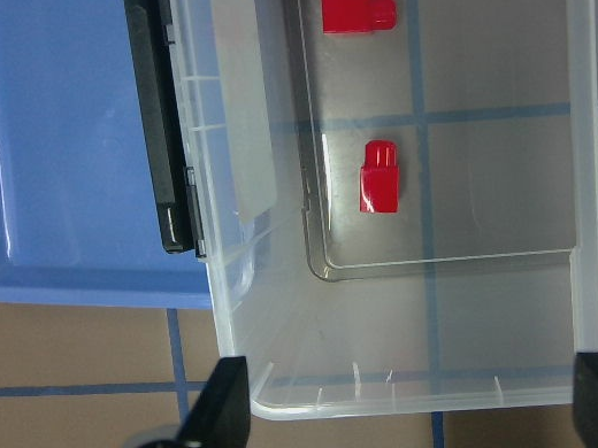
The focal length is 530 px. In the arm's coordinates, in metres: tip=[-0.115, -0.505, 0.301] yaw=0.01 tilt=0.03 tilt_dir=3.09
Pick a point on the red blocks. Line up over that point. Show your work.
Red blocks: at (381, 176)
Spot straight below the gripper: (396, 207)
Offset right in the picture ≈ -0.012 m
Offset up in the picture ≈ 0.026 m
Picture right, in the arm's axes = (cos(yaw), sin(yaw)) = (cos(0.01), sin(0.01)) = (1.000, 0.010)
Picture up, in the arm's axes = (-sin(yaw), cos(yaw)) = (-0.010, 1.000)
Move = offset right * picture right + offset up * picture up = -0.012 * (1.000, 0.010) + 0.026 * (-0.010, 1.000) = (-0.012, 0.026) m
Goal = tip + move = (-0.115, -0.505) + (-0.012, 0.026) = (-0.127, -0.479) m
Distance to move = sqrt((-0.012)^2 + 0.026^2) = 0.029 m
Lined up before the move (within 0.02 m)? 0.029 >= 0.02, so no
